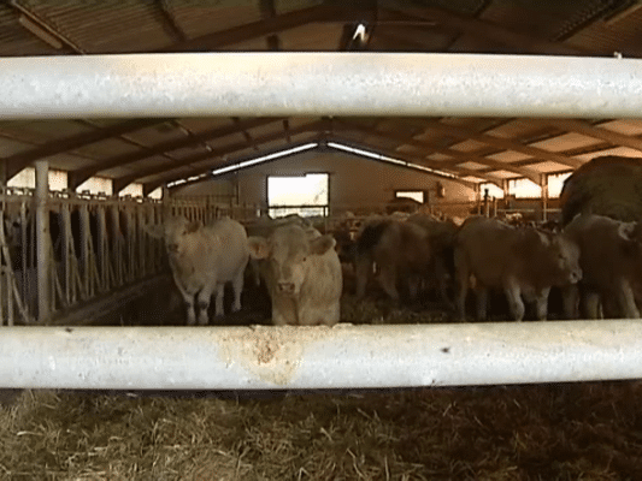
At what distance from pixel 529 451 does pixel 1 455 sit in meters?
2.22

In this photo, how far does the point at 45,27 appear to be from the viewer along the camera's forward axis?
9097 mm

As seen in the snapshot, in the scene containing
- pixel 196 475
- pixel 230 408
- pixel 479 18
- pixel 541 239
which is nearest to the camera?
pixel 196 475

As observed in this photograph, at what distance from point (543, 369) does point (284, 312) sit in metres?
5.13

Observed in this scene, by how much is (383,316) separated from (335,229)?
8787 mm

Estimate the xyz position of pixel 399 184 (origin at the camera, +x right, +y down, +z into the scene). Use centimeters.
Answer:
(354, -253, 3313)

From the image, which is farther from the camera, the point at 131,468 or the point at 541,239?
the point at 541,239

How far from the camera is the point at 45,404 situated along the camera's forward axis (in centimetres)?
404

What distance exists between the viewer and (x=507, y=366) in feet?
3.85

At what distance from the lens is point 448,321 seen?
28.1ft

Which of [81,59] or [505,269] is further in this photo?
[505,269]

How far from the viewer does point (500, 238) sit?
8.73 meters

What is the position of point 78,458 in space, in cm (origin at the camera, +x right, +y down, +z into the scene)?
(-97, 87, 295)

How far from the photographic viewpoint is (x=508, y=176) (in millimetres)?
29129

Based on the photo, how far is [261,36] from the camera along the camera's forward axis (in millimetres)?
11973

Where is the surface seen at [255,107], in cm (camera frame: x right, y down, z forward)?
(-10, -21, 117)

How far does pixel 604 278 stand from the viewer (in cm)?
746

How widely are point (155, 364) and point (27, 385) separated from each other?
211 millimetres

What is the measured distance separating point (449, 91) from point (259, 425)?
2673 mm

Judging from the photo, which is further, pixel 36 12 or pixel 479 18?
pixel 479 18

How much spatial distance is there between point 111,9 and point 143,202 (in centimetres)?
634

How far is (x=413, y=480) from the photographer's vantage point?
256cm

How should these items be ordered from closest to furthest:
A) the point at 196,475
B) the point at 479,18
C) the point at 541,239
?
the point at 196,475
the point at 541,239
the point at 479,18
